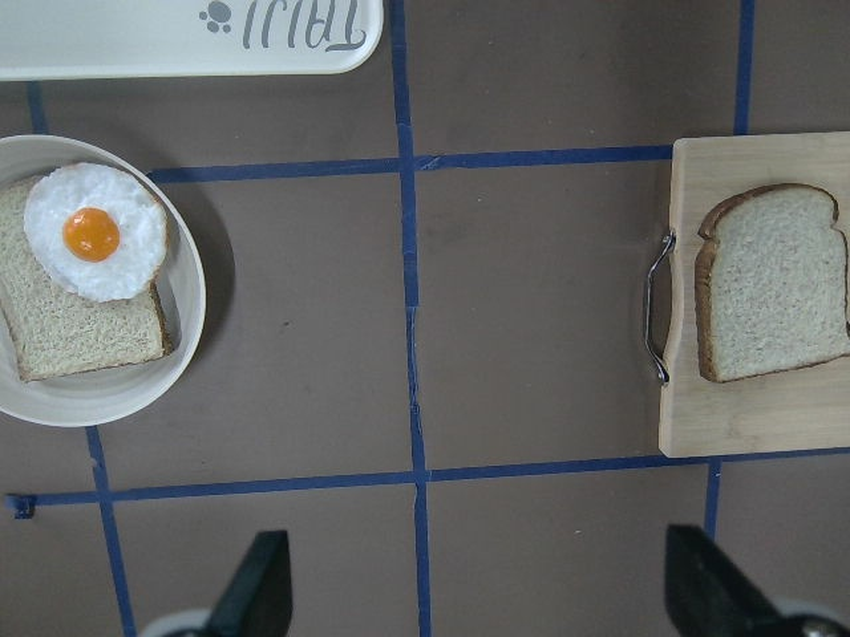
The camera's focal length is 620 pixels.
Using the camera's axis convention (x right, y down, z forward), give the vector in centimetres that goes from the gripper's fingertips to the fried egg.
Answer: -22.8, -12.0, 23.8
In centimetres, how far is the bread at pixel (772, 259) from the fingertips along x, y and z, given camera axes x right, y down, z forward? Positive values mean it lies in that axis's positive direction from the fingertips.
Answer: 23.1, -9.9, 27.5
